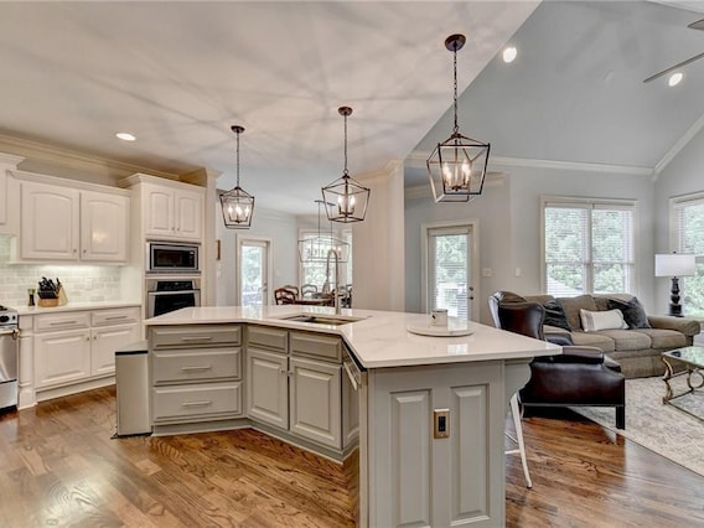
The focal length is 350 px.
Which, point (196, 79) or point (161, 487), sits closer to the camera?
point (161, 487)

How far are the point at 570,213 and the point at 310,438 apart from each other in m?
5.26

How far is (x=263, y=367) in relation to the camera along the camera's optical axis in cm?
259

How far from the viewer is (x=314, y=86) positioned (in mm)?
2534

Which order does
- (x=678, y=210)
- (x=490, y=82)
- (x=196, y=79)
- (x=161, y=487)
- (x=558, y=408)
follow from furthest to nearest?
(x=678, y=210), (x=490, y=82), (x=558, y=408), (x=196, y=79), (x=161, y=487)

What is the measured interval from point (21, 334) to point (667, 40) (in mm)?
7309

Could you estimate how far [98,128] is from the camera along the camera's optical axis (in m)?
3.31

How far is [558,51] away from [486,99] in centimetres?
85

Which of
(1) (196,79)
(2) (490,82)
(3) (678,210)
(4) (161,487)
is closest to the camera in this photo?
(4) (161,487)

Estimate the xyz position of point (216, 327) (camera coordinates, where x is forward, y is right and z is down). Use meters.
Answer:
(2.69, -1.03, 0.49)

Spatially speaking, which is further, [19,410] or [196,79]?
[19,410]

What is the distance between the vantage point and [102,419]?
295 centimetres

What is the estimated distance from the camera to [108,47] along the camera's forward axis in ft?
6.99

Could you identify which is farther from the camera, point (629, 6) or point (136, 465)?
point (629, 6)

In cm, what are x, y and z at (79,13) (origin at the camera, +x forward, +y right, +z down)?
(186, -141, -130)

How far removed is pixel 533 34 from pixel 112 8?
3797mm

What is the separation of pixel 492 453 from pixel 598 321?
361cm

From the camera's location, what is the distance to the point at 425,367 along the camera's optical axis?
1.51 meters

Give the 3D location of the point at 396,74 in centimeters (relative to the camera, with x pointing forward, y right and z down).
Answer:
(237, 30, -127)

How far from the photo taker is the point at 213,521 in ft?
5.70

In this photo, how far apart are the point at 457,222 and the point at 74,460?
5.18 m

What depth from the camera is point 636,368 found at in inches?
155

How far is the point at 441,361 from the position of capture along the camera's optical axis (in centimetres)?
146
